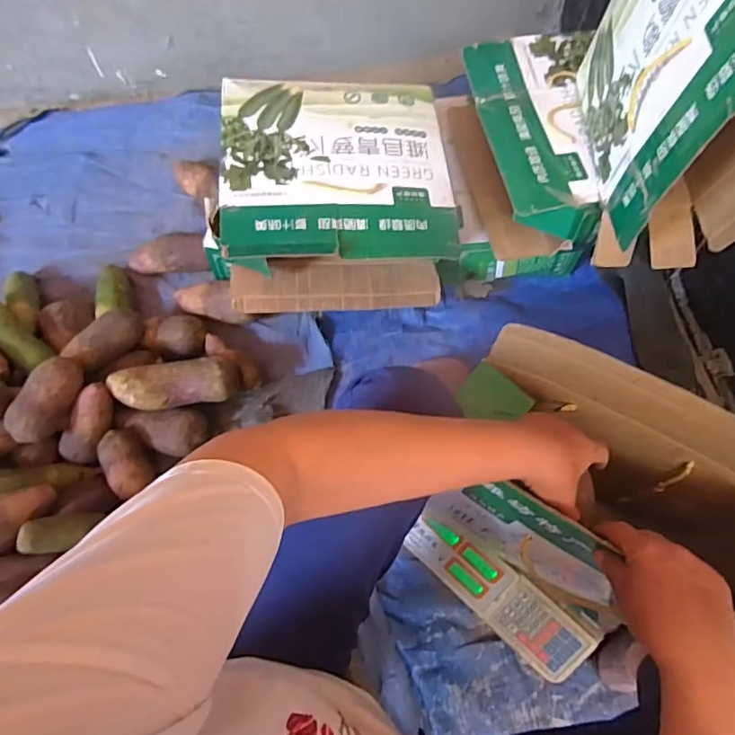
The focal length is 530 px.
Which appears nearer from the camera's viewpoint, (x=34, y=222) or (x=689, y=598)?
(x=689, y=598)

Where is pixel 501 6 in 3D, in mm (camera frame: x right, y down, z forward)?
(294, -791, 1158)

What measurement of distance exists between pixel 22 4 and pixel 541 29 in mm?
1090

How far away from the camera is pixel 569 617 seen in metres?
0.733

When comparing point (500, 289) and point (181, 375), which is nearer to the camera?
point (181, 375)

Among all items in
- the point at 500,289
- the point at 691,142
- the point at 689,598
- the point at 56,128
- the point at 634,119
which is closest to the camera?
the point at 689,598

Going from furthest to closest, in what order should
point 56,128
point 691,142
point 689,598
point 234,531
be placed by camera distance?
point 56,128
point 691,142
point 689,598
point 234,531

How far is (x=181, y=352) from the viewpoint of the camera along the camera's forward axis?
912 mm

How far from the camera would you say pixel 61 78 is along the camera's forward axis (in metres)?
1.159

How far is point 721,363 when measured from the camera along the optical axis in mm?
929

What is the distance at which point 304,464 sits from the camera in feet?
1.097

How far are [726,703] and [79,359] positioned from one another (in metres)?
0.857

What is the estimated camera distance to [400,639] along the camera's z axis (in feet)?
2.548

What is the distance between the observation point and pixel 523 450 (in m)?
0.405

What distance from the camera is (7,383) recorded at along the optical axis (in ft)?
2.548

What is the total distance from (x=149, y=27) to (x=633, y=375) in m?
1.154

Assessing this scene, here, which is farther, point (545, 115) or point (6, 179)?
point (6, 179)

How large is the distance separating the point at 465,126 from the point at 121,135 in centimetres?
73.8

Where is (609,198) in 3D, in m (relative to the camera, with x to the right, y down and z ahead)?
(0.351, -0.245, 0.765)

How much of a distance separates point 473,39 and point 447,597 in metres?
1.184

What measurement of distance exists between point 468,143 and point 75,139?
0.841m

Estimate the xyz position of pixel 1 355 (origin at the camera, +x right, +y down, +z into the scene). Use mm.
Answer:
(-575, -19, 830)

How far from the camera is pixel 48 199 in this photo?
109.6 centimetres
